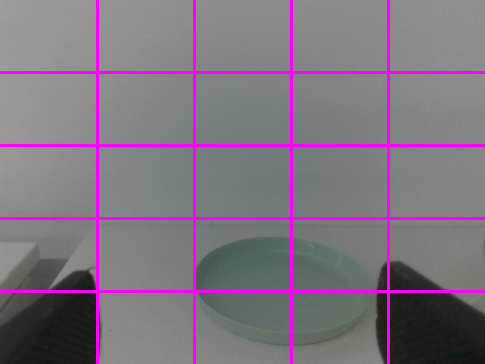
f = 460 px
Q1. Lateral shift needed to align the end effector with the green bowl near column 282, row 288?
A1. Just about 61 mm right.

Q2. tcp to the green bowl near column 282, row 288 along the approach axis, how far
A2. 325 mm more.

